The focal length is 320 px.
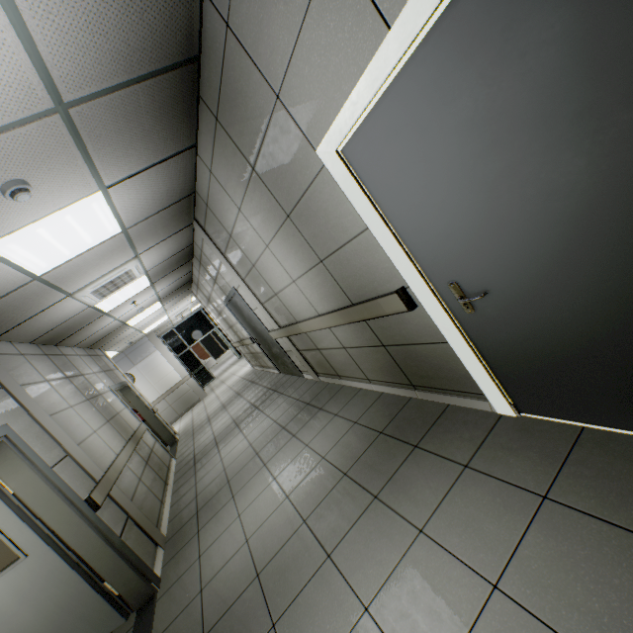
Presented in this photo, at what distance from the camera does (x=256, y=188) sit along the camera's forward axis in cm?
288

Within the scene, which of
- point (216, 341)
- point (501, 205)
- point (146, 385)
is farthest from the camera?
point (216, 341)

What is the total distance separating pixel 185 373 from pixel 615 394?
512 inches

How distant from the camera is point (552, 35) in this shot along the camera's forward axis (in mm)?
942

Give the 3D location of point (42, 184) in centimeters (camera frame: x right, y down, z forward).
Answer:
(-200, -96, 231)

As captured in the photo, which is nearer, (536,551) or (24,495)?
(536,551)

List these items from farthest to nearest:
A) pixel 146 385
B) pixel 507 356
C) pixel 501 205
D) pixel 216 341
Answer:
pixel 216 341
pixel 146 385
pixel 507 356
pixel 501 205

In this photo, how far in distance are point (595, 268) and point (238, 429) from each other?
5909mm

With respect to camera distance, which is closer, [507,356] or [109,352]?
[507,356]

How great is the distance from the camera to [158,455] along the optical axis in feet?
20.9

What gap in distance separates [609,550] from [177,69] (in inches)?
141

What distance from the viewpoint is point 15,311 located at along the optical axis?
12.1ft

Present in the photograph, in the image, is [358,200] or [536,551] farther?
[358,200]

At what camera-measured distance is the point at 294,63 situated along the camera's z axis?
1.71 meters

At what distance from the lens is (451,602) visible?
4.89ft

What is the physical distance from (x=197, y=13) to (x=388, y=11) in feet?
4.63

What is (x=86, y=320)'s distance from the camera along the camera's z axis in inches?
227

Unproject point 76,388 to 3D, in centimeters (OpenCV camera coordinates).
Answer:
(-397, 119, 524)

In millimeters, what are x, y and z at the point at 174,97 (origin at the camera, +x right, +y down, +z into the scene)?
(-1088, -1679, 2426)

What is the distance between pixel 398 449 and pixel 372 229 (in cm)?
180

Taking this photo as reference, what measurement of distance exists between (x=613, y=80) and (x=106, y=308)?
6.89 m

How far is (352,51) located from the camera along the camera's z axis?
144 cm

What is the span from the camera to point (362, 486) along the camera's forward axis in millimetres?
2547
